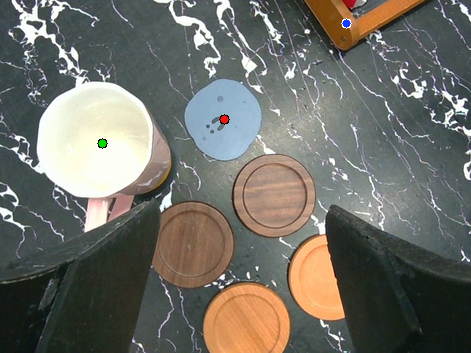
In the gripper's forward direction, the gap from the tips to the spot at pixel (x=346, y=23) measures 24.4 centimetres.
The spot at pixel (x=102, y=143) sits 16.3 centimetres from the gripper's fingertips.
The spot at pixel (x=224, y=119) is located 21.0 centimetres from the end effector's fingertips.
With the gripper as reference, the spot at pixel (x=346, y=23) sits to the right.
